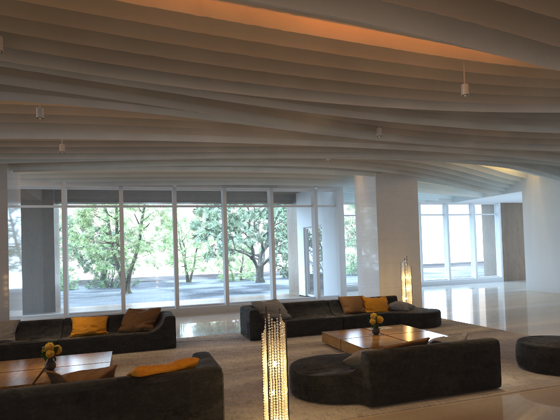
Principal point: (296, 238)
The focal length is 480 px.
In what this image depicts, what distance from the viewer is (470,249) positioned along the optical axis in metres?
21.3

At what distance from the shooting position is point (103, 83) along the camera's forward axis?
5.59m

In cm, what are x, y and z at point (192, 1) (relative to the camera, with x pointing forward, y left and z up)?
(458, 98, 223)

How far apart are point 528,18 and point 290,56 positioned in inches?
94.3

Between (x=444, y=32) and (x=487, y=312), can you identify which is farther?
(x=487, y=312)

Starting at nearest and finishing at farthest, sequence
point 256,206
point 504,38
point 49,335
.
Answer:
point 504,38 → point 49,335 → point 256,206

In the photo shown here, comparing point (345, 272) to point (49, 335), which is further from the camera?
point (345, 272)

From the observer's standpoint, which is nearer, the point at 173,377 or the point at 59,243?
the point at 173,377

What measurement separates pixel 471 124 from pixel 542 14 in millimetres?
3051

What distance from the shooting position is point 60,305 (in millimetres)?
12431

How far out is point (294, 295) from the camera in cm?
1449

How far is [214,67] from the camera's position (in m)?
5.35

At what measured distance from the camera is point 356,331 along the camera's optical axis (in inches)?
329

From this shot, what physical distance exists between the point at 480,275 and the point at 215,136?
54.8 feet

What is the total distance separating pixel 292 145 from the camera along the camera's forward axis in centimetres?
933

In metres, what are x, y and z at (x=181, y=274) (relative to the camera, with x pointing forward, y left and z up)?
(13.44, 3.19, -1.02)

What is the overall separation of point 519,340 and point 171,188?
981cm

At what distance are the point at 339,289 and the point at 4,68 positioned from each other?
11218mm

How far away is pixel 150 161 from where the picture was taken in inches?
392

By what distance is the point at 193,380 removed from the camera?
14.4 ft

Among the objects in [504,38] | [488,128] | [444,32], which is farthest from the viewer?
[488,128]

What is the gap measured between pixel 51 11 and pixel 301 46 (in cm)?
241

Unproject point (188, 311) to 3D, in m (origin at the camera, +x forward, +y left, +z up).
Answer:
(13.24, 2.96, -2.01)
